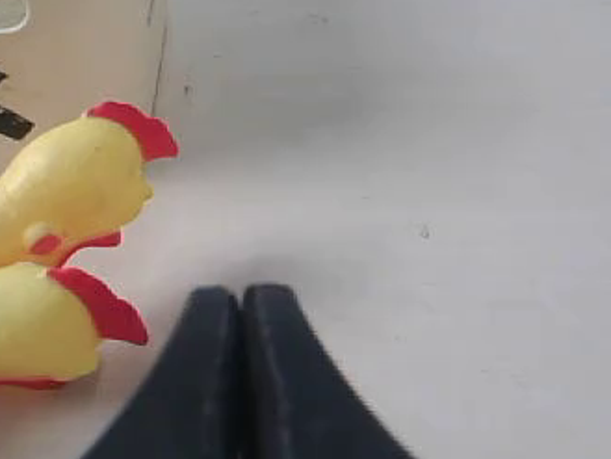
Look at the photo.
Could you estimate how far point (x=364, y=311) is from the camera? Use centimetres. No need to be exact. 39 cm.
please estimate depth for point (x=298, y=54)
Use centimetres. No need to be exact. 56 cm.
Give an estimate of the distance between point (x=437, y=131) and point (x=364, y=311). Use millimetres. 141 mm.
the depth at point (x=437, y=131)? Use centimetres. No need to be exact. 49 cm.
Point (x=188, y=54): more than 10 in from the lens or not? Yes.
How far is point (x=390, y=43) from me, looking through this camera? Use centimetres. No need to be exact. 57 cm.
